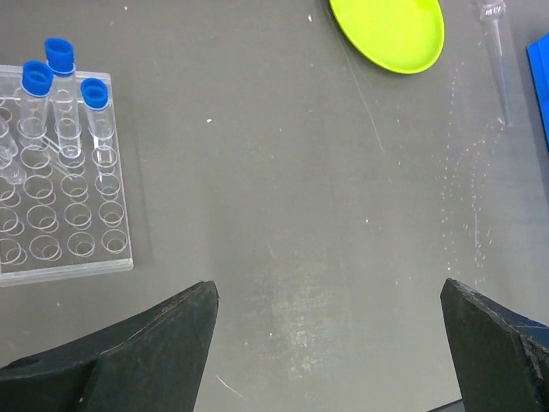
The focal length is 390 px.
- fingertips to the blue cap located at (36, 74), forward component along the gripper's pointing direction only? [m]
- 0.111 m
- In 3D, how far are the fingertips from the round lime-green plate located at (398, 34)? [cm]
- 38.4 cm
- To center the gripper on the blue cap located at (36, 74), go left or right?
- left
